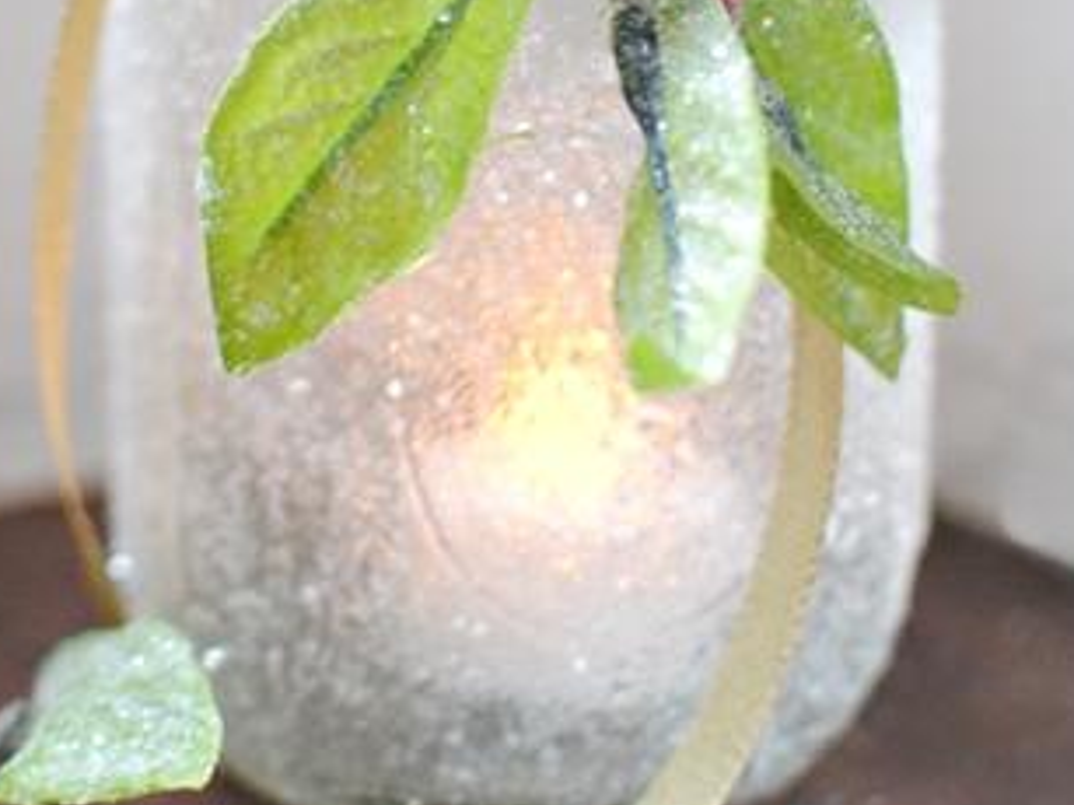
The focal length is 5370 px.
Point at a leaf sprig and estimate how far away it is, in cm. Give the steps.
Position in the image: (683, 71)
Endpoints: (215, 120), (879, 36)
Size in the image = sqrt((879 - 215)^2 + (120 - 36)^2) = 669 px
Physical size: about 5.9 cm
Depth = focal length * physical size / size in the image = 5370 * 5.9 / 669 = 47.4 cm
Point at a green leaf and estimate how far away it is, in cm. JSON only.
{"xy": [820, 103], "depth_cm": 48.5}
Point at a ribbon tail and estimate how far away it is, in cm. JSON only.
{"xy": [82, 75], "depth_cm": 54.1}
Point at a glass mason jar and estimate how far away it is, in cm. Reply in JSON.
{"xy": [474, 383], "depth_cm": 51.8}
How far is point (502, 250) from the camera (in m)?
0.515
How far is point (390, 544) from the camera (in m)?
0.524
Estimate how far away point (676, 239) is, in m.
0.453
